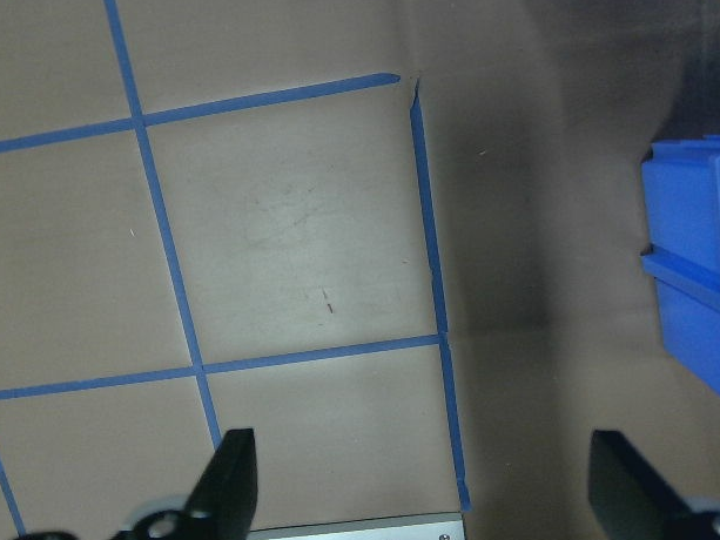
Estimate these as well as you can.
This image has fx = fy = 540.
If I'm looking through this camera, how far away is the spot at [524, 391], in inches? Approximately 20.0 inches.
What's the camera's distance to the spot at [414, 390], in inches? Approximately 20.3 inches.
Checking: how far is the spot at [161, 213] from my camera right now, in inches? Approximately 19.2 inches.
What's the depth to the spot at [141, 341], in inches? Approximately 20.5 inches.
Depth reading at the spot at [370, 174], in inches? Approximately 18.4 inches.
Has the spot at [255, 170] got more than 40 inches of space between it and the camera? Write 1 for yes and 0 for no. 0
What's the camera's distance to the spot at [177, 203], in inches? Approximately 19.1 inches.
Between the spot at [524, 391] and the spot at [255, 170], how far is it, in inches? Approximately 12.5 inches.
